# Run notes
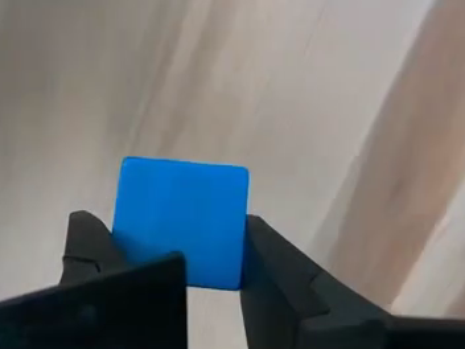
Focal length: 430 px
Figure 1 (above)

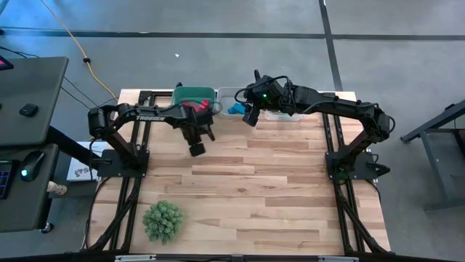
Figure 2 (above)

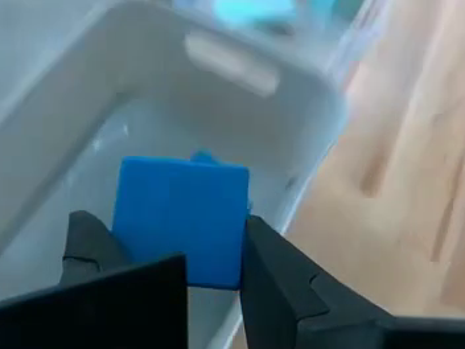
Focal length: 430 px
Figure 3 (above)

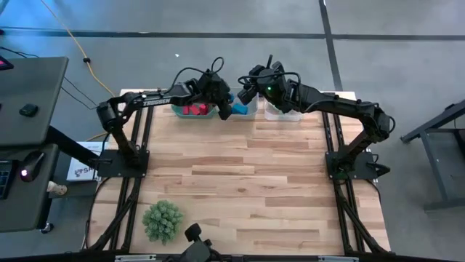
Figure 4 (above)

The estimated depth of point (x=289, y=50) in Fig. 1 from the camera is 143 millimetres.
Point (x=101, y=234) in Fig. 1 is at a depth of 85 millimetres.
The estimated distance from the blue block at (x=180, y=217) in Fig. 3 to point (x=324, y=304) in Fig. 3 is 37 millimetres.
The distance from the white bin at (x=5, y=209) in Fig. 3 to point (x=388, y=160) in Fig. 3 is 238 millimetres.
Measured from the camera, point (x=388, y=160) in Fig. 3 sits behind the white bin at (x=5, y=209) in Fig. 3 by 77 millimetres.
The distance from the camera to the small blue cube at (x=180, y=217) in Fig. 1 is 91 millimetres.
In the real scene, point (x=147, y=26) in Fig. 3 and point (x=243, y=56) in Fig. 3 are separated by 57 millimetres, point to point.
